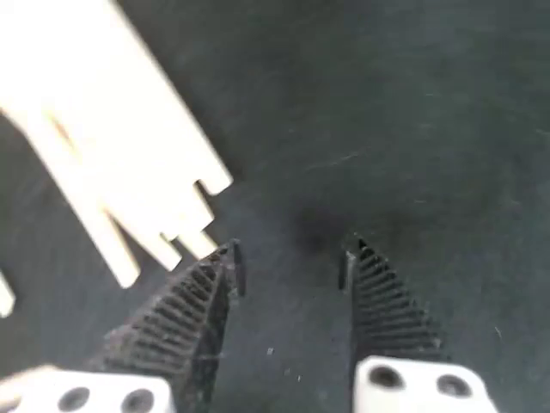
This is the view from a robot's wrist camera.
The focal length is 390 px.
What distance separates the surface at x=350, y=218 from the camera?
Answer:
It's 0.170m away.
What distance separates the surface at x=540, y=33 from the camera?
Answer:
It's 0.148m away.
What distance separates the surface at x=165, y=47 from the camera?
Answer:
It's 0.138m away.
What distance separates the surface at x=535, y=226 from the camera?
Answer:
It's 0.179m away.
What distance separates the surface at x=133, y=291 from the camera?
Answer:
It's 0.164m away.
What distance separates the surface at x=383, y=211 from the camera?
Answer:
It's 0.170m away.
